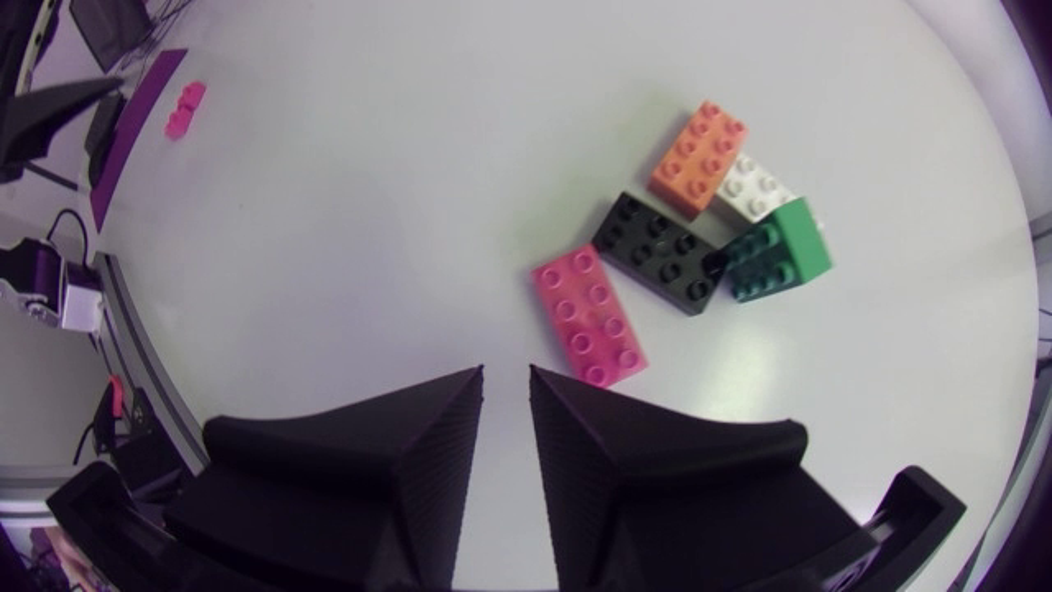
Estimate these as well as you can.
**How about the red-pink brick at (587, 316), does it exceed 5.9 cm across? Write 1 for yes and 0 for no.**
0

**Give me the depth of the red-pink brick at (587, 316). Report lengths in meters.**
0.165 m from the camera.

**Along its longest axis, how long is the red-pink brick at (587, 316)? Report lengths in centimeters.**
Best guess, 6.2 cm.

